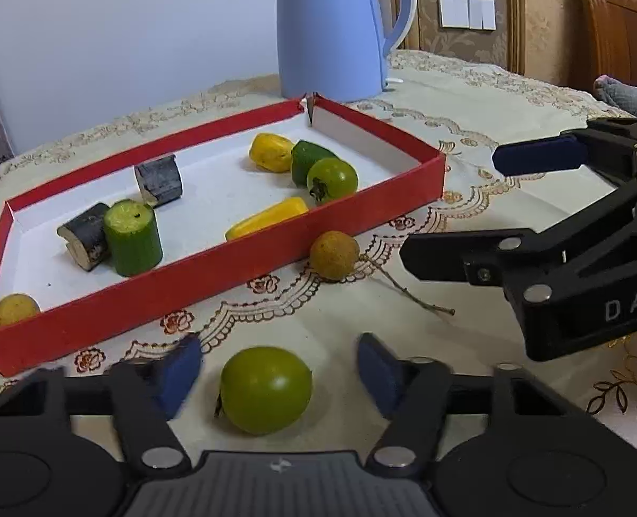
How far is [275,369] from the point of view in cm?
12.9

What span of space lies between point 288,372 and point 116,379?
0.062 metres

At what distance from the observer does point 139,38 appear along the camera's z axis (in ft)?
3.131

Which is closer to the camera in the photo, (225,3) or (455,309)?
(455,309)

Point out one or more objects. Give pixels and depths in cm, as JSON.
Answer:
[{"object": "green round fruit", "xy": [266, 389], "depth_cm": 12.6}, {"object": "red tray", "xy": [198, 275], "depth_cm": 19.9}, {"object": "stem", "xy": [406, 292], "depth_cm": 21.0}, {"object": "blue electric kettle", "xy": [328, 21], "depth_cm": 44.7}]

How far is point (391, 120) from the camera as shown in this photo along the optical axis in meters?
0.428

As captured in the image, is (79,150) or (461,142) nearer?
(461,142)

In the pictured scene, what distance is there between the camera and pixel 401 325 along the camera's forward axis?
193 millimetres

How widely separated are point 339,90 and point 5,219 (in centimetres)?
42.6

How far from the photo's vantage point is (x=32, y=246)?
0.263m

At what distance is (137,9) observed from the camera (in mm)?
899

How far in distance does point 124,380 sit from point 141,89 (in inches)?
47.74

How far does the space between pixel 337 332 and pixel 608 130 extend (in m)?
0.175

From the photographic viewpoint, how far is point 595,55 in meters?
0.979

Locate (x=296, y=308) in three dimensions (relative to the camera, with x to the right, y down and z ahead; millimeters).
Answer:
(-11, 26, 207)

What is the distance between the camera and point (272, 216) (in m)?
0.227

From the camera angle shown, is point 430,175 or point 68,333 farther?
point 430,175

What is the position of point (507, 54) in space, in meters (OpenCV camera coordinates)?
(0.562, -0.579, 0.946)
